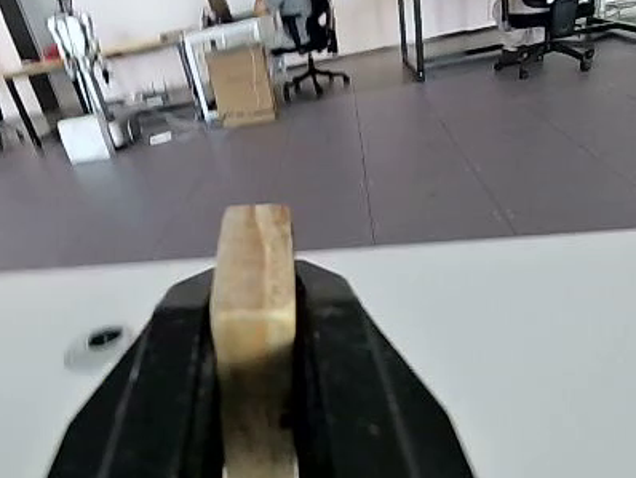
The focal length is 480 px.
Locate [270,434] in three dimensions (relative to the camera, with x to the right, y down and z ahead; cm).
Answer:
(-0.8, 3.1, 7.8)

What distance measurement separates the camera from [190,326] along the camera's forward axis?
0.072 m

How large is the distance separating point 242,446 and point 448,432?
0.112ft

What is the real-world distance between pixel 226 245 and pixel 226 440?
33 millimetres

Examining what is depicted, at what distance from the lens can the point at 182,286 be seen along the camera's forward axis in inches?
3.34

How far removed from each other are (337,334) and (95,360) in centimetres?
34.5

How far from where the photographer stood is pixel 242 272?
80 mm

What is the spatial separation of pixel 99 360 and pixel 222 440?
1.068 ft

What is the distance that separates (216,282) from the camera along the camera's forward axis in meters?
0.077

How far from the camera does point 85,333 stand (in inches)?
15.41

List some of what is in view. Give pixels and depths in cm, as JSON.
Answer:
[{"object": "pale wooden leg", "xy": [254, 232], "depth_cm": 9.2}]

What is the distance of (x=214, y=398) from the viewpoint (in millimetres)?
69

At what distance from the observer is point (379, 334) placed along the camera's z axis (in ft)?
0.243

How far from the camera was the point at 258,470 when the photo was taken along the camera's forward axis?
3.22 inches

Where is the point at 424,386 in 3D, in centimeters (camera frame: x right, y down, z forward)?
(1.4, 2.0, 6.7)
